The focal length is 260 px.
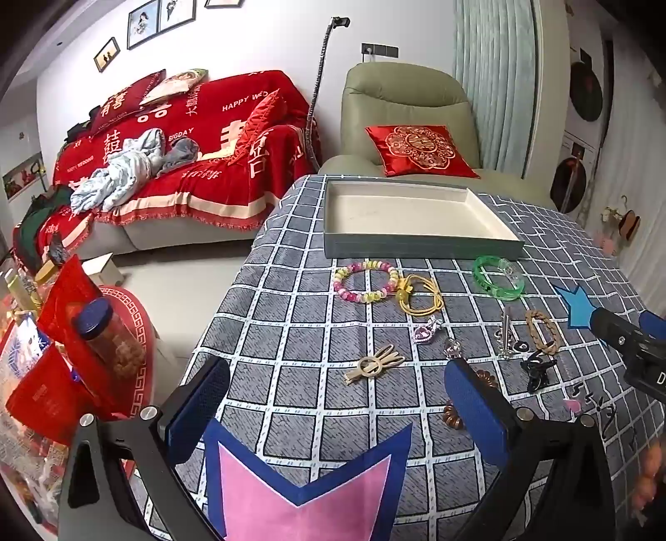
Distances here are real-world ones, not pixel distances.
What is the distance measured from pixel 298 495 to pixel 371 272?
0.239 m

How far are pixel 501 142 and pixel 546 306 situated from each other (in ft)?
4.194

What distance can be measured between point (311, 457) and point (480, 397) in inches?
5.00

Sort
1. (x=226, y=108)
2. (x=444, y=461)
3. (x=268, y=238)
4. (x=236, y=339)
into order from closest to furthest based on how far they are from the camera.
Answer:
(x=444, y=461)
(x=236, y=339)
(x=268, y=238)
(x=226, y=108)

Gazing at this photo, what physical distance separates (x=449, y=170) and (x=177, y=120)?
1.629 metres

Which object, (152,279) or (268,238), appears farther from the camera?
(152,279)

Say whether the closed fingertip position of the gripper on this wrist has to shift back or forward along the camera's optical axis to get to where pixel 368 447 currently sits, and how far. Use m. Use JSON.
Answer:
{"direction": "forward", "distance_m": 0.021}

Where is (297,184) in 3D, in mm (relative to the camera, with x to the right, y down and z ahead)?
(-84, -218, 525)

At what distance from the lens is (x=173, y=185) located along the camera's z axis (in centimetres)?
93.1

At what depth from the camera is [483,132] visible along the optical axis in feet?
3.725

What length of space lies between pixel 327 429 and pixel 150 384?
411 millimetres

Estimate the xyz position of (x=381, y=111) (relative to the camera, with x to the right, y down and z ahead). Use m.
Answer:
(0.234, -0.893, 1.094)

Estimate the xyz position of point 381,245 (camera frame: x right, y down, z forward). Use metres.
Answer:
(0.054, -0.048, 0.305)

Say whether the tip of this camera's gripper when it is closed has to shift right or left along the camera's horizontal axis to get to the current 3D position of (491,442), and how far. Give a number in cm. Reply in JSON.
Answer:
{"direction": "right", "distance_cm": 5.1}

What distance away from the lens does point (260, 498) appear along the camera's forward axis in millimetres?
122

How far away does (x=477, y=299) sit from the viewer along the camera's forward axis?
0.262 metres

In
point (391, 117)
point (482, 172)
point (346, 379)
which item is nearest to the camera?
point (346, 379)

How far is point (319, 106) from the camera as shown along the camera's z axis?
142.8 cm

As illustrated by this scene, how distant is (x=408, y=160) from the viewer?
913 millimetres

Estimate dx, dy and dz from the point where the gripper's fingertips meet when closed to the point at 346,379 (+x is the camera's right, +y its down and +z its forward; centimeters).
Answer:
(0.9, 4.0, 6.3)

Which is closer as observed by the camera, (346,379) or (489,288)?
(346,379)

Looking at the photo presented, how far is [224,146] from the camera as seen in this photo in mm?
1278

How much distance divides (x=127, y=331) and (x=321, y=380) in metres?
0.425

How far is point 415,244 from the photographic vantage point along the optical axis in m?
0.303

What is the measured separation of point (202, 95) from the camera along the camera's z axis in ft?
3.712

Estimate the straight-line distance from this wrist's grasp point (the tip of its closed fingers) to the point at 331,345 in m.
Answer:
0.094

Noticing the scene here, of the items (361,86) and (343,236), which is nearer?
(343,236)
